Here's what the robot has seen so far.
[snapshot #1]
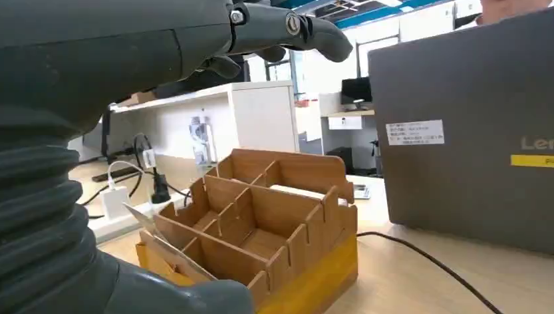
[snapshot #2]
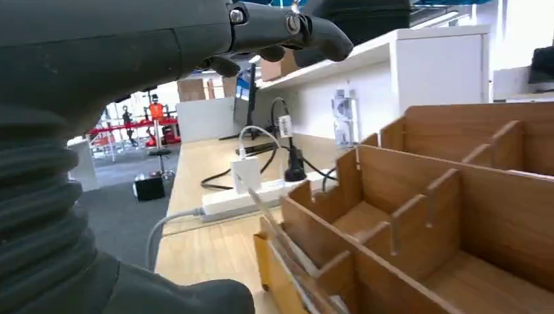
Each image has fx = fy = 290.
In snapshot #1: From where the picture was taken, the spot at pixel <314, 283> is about 0.238 m away.
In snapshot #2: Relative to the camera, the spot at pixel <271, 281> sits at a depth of 0.219 m.
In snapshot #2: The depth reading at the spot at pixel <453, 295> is 0.136 m.
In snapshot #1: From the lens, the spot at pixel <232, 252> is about 0.236 m away.
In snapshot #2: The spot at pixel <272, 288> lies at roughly 0.219 m from the camera.
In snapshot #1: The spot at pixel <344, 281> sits 0.266 m from the camera.
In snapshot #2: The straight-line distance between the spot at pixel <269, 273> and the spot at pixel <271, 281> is 0.006 m.
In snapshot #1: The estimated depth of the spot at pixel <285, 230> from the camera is 0.286 m.
